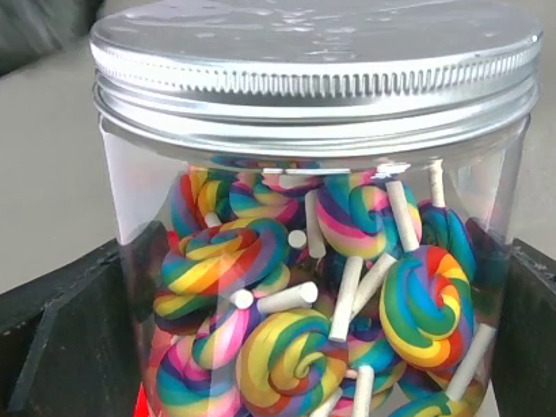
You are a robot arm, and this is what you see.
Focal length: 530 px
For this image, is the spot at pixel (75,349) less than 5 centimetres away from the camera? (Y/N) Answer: N
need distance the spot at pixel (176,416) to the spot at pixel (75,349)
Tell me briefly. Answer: The distance is about 2.4 centimetres.
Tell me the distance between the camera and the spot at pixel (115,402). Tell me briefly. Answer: It's roughly 11.6 centimetres from the lens.
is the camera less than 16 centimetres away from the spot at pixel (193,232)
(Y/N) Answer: Y
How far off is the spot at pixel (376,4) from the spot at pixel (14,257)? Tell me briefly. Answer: Roughly 51.1 centimetres in a straight line.
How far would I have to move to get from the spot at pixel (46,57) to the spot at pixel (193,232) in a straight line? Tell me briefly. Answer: Straight line: 54.2 centimetres.
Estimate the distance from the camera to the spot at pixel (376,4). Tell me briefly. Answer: 11.0 centimetres from the camera.
